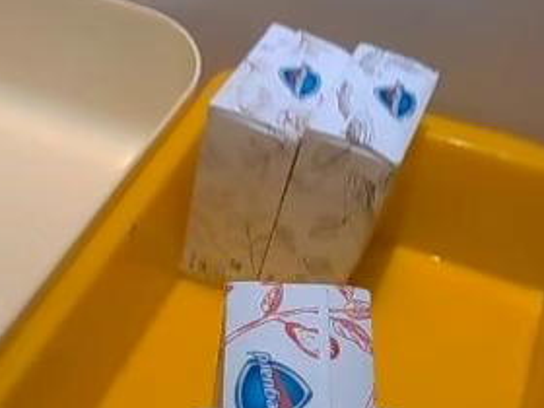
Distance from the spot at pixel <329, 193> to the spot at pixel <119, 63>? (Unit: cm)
15 centimetres
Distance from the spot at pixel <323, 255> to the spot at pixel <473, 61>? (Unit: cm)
10 centimetres
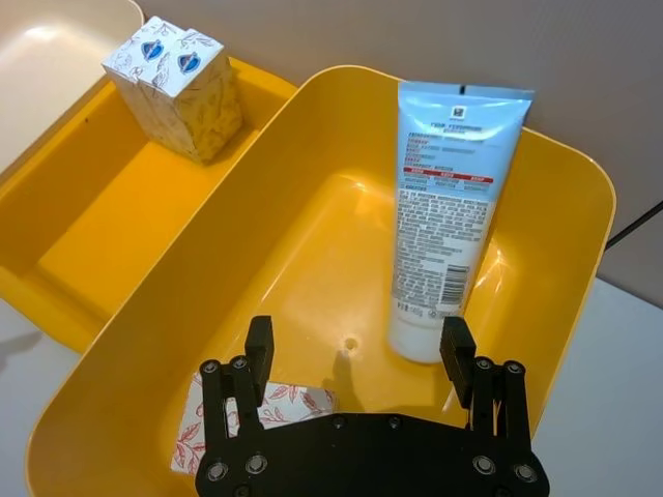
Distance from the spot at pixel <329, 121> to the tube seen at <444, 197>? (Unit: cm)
12 centimetres
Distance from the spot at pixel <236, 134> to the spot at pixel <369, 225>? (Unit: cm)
16 centimetres
